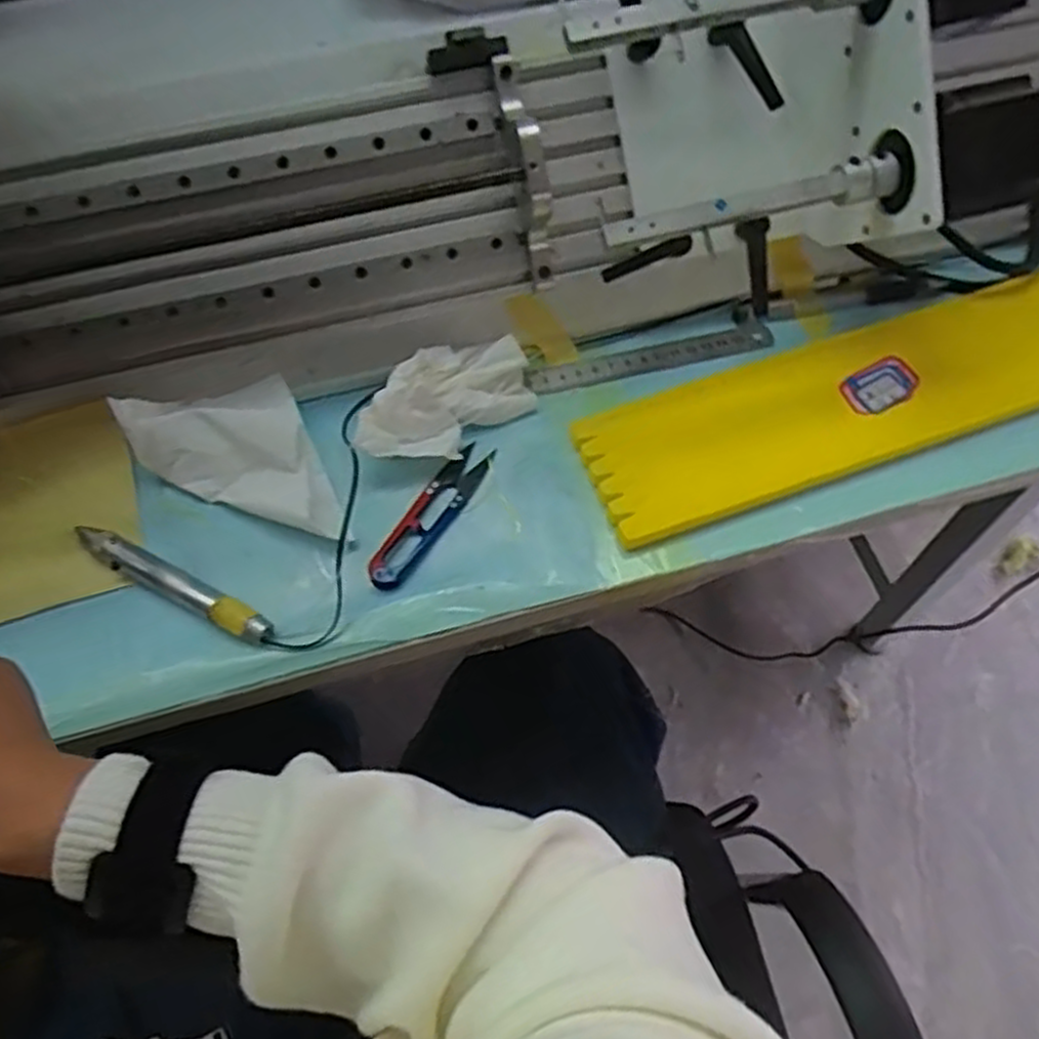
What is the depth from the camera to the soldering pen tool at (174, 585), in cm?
41.0
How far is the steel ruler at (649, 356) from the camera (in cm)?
48.8
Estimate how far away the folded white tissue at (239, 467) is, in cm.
43.0
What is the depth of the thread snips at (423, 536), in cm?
43.3
